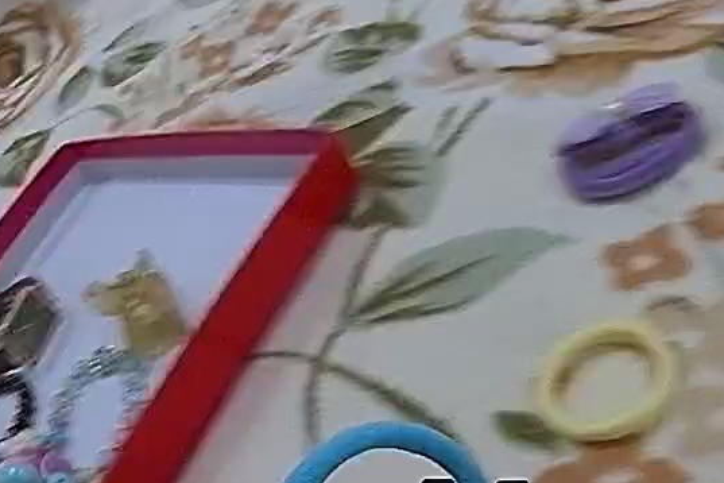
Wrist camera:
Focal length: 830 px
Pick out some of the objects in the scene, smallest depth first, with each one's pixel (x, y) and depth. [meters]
- small yellow ring: [641, 339], 0.222 m
- purple hair clip: [641, 139], 0.265 m

